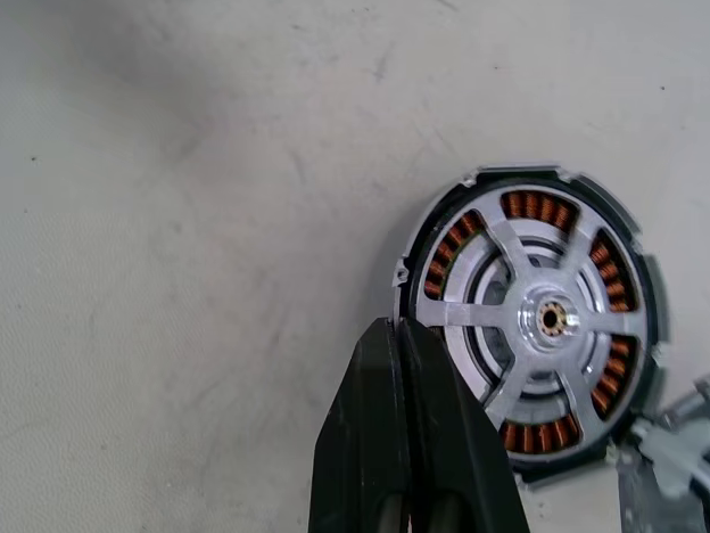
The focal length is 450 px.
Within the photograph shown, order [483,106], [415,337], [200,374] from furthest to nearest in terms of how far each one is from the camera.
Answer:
[483,106]
[200,374]
[415,337]

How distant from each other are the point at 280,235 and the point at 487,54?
0.10 meters

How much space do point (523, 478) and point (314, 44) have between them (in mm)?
141

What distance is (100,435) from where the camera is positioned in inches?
4.22

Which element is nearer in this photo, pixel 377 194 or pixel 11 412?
pixel 11 412

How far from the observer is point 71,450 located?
10.5 centimetres

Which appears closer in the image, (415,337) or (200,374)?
(415,337)

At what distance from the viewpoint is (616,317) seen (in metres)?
0.13

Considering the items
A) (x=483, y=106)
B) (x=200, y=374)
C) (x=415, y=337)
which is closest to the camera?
(x=415, y=337)

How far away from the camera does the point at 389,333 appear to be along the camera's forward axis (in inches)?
3.66

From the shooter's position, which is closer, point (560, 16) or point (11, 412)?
point (11, 412)

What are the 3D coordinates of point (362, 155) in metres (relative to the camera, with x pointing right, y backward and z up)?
(0.002, -0.141, 0.035)

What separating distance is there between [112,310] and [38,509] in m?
0.05

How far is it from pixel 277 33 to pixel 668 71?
6.95 inches

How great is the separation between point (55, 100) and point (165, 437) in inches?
3.61

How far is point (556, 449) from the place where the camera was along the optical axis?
12.4 centimetres

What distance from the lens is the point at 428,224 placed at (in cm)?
11.7

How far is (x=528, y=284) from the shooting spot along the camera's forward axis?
12.4 centimetres

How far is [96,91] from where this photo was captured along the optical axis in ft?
0.39

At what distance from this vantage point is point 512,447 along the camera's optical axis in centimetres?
12.1

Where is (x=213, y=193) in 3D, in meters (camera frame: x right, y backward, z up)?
(-0.040, -0.124, 0.021)

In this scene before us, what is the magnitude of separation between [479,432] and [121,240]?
9.8 cm

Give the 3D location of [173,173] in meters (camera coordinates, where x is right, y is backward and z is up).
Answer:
(-0.050, -0.121, 0.026)
